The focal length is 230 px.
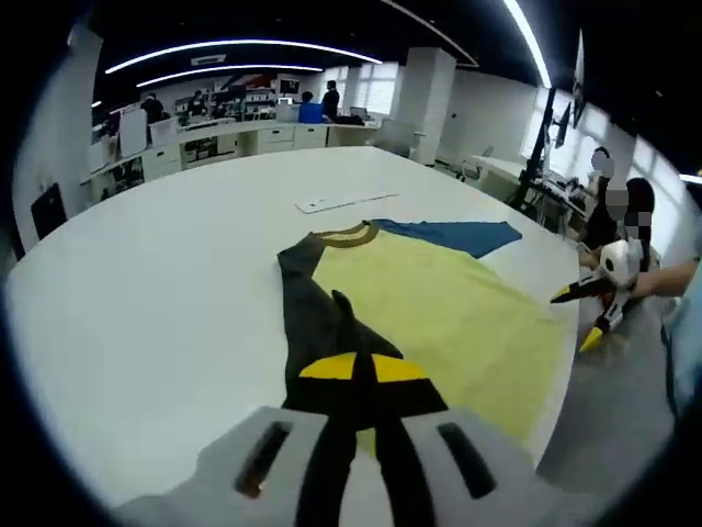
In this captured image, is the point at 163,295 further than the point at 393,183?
No

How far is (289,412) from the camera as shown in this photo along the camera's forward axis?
62 mm

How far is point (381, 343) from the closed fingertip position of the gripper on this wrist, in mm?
126

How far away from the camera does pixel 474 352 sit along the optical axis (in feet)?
0.808

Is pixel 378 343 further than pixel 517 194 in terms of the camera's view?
No

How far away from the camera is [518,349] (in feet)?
0.822

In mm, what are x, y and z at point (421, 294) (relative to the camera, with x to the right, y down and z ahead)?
(86, 50, 318)

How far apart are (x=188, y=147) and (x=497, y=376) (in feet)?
16.227

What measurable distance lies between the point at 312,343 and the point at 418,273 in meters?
0.198

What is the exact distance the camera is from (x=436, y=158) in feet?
14.647

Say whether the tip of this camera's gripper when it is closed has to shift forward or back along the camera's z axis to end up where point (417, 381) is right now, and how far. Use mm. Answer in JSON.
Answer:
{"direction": "back", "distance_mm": 41}

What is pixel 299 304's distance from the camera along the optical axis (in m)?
0.266

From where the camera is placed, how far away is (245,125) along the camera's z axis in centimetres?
200.0

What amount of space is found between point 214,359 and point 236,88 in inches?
246.37

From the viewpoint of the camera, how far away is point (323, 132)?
2248 mm

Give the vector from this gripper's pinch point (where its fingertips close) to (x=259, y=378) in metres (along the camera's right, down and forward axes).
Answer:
(-0.100, 0.069, 0.071)

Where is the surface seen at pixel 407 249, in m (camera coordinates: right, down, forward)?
(0.081, -0.017, 0.396)

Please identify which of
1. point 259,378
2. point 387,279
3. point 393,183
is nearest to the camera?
point 259,378

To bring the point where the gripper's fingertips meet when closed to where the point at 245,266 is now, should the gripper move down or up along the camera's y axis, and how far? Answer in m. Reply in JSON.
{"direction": "up", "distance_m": 0.040}

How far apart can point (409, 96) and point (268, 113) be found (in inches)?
129.39

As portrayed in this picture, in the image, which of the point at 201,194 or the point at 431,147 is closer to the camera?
the point at 201,194

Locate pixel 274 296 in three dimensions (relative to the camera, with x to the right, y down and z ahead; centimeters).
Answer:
(-11.2, 4.9, 28.4)

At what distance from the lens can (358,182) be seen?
647 millimetres

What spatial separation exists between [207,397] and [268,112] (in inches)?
235.16

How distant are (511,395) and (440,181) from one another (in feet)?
2.503

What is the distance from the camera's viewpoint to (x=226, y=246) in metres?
0.351

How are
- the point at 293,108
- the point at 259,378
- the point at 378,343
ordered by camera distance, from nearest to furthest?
the point at 259,378
the point at 378,343
the point at 293,108
